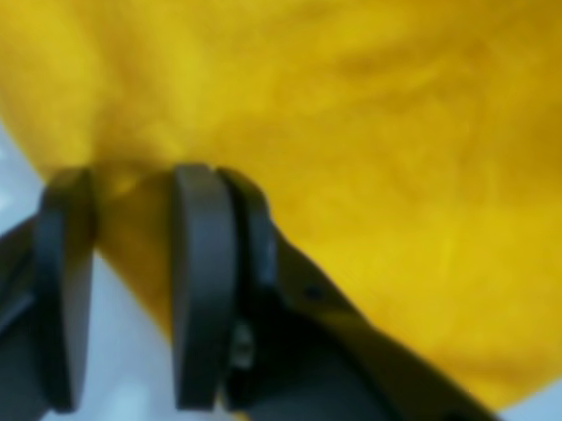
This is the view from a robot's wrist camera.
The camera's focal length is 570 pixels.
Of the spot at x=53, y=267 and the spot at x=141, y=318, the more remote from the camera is the spot at x=141, y=318.
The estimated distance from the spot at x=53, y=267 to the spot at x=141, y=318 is 4.5 centimeters.
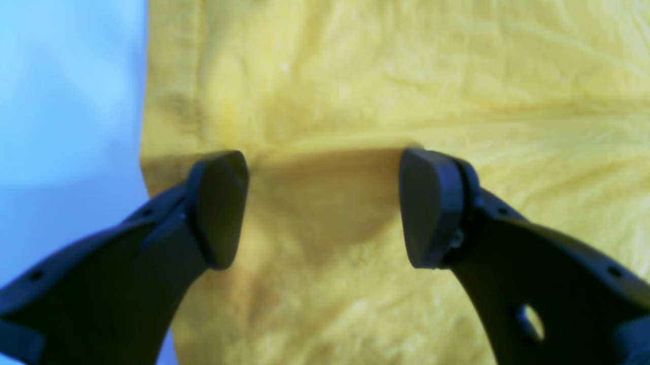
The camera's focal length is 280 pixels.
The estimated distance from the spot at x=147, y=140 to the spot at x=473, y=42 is 14.2 centimeters.
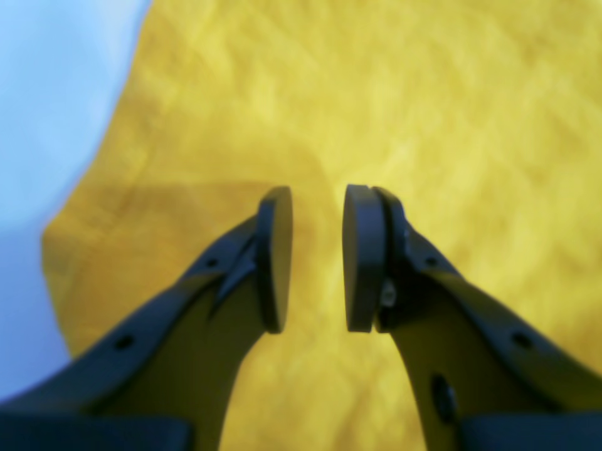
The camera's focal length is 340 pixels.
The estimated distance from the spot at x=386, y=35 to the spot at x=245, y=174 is 8.5 centimeters.
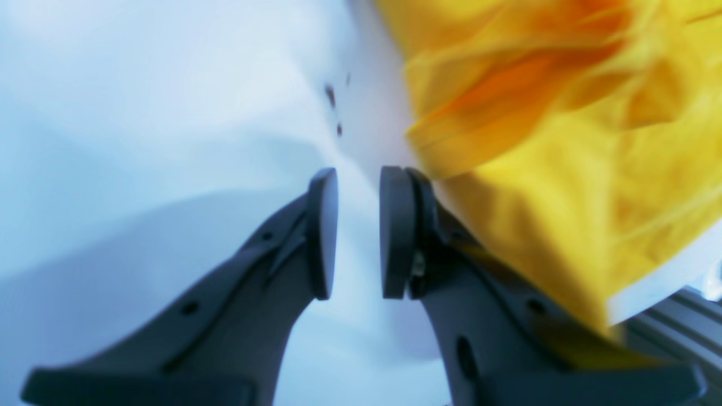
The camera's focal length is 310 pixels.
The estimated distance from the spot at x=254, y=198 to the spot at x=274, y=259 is 7.8 centimeters.
